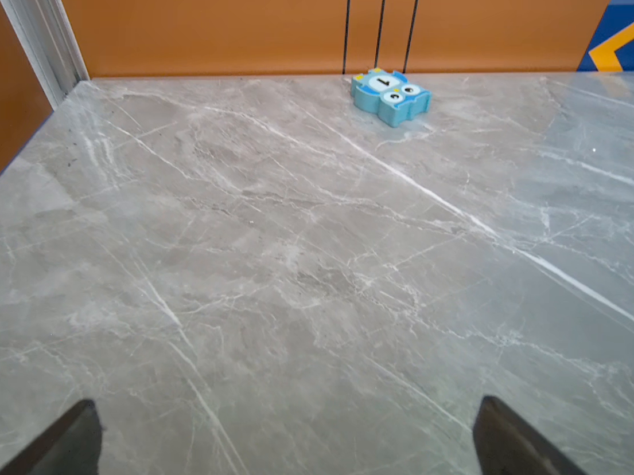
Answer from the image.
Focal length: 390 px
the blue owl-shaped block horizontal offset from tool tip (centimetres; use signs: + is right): +9.0
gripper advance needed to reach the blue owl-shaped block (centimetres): 31.2
